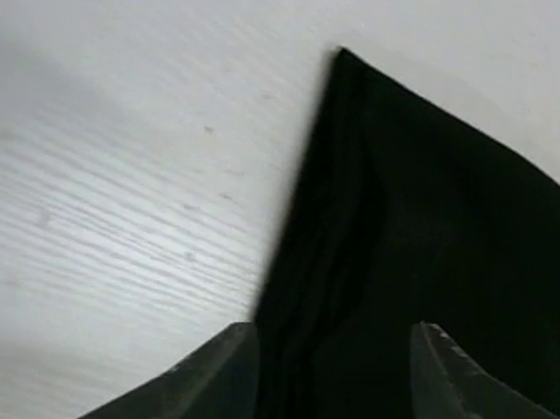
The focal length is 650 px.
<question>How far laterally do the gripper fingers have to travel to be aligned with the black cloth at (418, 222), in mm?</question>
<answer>Looks like 35 millimeters to the right.</answer>
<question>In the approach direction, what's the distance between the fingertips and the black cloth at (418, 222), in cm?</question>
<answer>Approx. 12.4 centimeters.</answer>
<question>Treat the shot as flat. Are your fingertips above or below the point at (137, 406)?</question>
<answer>The fingertips appear above the point at (137, 406) in the shot.</answer>
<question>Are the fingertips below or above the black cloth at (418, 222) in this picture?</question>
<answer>The fingertips appear below the black cloth at (418, 222) in the picture.</answer>
